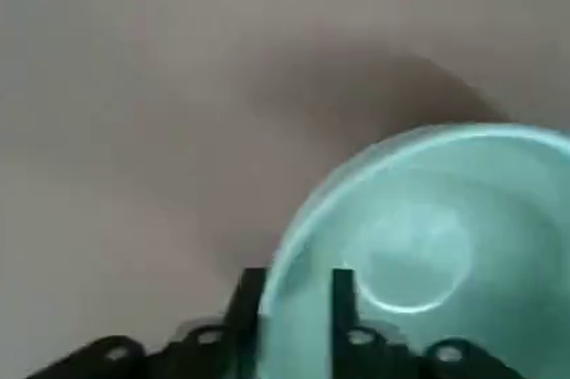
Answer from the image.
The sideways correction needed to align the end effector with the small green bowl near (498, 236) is 67 millimetres to the right.
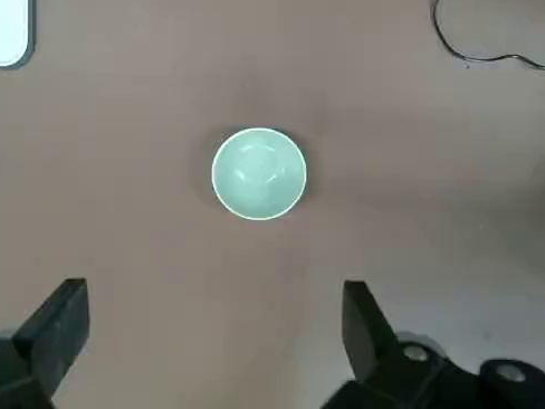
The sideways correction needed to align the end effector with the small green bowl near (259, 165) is 26 millimetres to the right.
